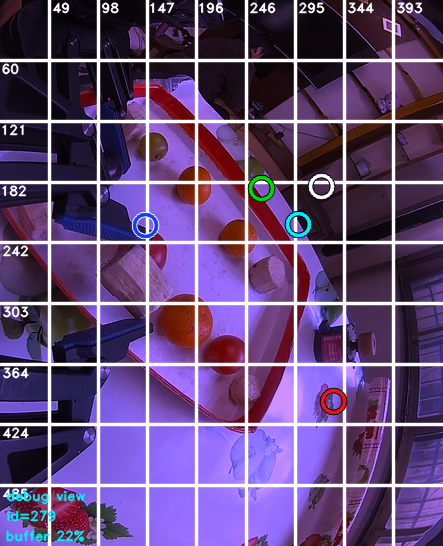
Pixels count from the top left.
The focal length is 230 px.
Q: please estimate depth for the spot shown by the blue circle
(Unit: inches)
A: ~6.7 inches
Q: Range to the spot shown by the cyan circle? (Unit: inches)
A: ~12.3 inches
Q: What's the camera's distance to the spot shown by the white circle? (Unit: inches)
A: ~70.0 inches
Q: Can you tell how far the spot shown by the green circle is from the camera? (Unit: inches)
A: ~11.5 inches
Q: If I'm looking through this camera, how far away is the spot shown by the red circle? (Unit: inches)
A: ~12.9 inches
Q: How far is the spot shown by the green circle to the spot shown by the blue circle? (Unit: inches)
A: ~7.2 inches
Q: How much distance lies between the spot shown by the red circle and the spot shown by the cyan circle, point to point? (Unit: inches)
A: ~12.3 inches
